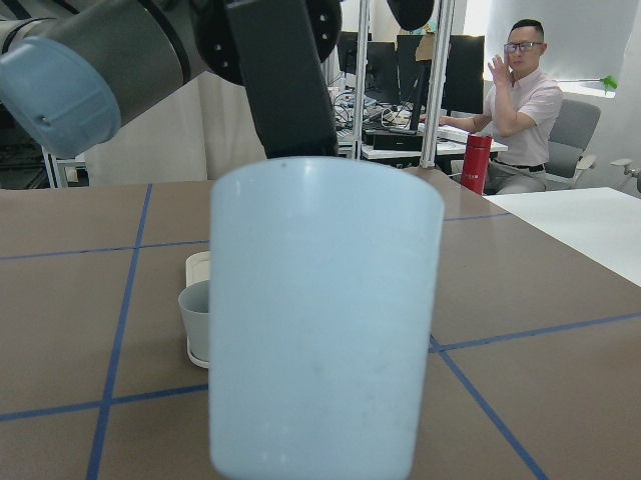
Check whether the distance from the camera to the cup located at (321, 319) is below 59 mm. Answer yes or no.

No.

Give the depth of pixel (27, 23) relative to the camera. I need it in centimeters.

Approx. 33.7 cm.

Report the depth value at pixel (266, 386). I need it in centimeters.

Approx. 12.8 cm.

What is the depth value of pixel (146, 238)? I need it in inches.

Approx. 35.3 in.

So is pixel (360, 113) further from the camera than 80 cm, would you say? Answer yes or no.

Yes.

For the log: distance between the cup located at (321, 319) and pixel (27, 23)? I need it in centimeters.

Approx. 35.2 cm.

